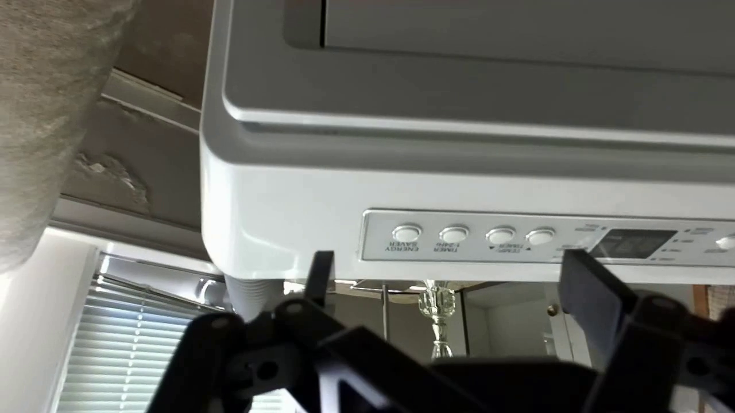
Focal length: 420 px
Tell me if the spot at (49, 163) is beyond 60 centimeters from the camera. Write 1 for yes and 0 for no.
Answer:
0
